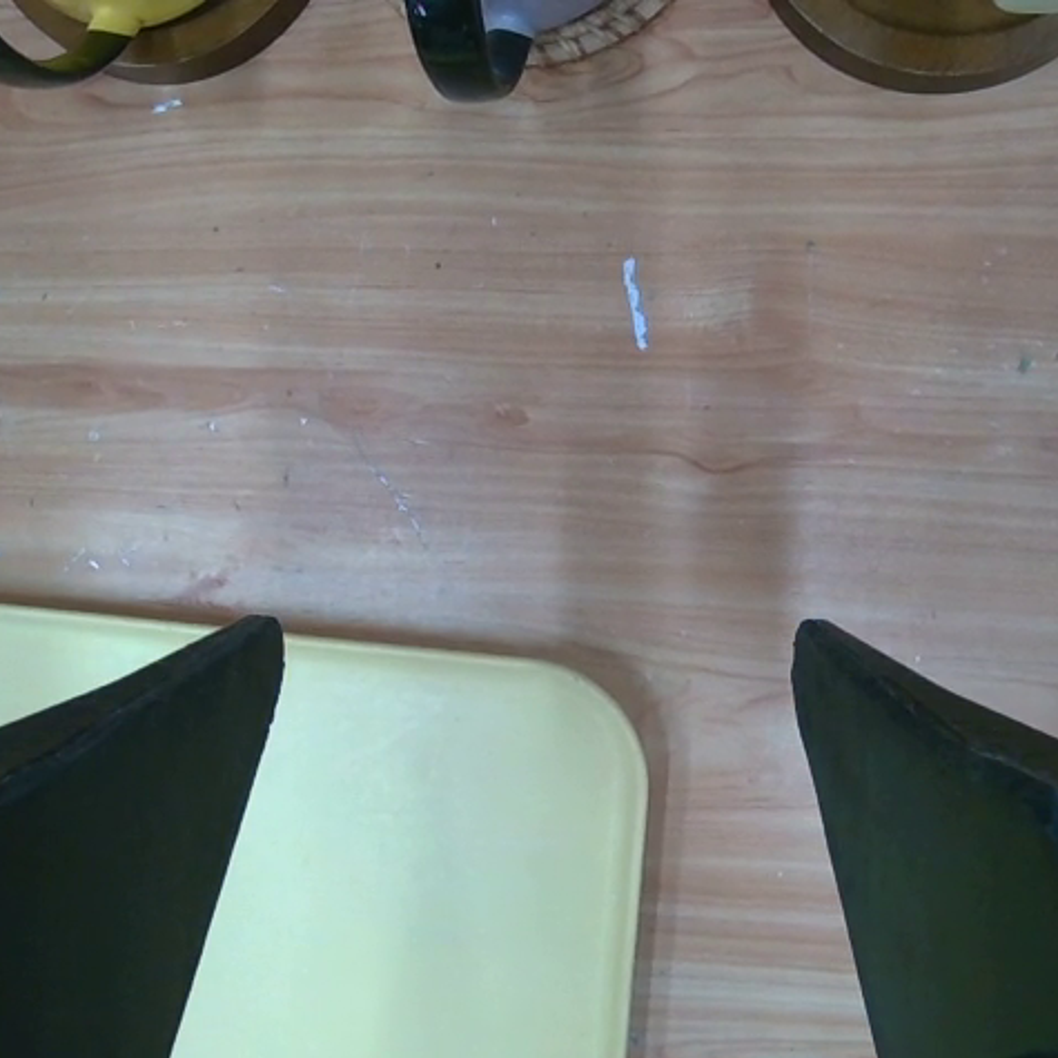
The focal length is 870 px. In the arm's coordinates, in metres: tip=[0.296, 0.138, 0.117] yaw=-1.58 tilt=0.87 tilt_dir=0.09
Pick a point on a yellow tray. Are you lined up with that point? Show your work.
Yellow tray: at (426, 912)
Where the gripper would land if lowered vertically: (589, 594)
Offset right in the picture ≈ -0.049 m
Offset up in the picture ≈ -0.096 m
Picture right, in the arm's axes = (cos(yaw), sin(yaw)) = (cos(-1.58), sin(-1.58)) = (-0.009, -1.000)
Picture up, in the arm's axes = (-sin(yaw), cos(yaw)) = (1.000, -0.009)
Move = offset right × picture right + offset up × picture up = -0.049 × (-0.009, -1.000) + (-0.096) × (1.000, -0.009) = (-0.096, 0.050) m
Goal = tip + move = (0.296, 0.138) + (-0.096, 0.050) = (0.200, 0.188) m
Distance to move = √((-0.096)² + 0.050²) = 0.108 m
Lined up (within 0.02 m)? 0.108 ≥ 0.02, so no
